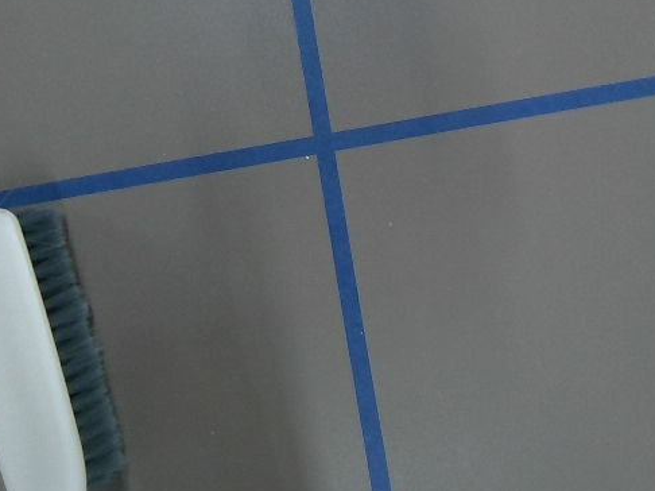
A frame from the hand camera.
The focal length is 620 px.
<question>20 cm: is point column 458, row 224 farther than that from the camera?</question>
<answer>yes</answer>
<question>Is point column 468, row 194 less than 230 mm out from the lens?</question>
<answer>no</answer>
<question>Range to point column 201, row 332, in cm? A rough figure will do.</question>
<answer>33 cm</answer>
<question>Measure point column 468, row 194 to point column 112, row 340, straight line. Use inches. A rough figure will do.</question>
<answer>8 in</answer>
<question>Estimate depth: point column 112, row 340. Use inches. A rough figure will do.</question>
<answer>13 in</answer>
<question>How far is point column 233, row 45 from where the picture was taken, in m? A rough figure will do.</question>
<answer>0.33 m</answer>
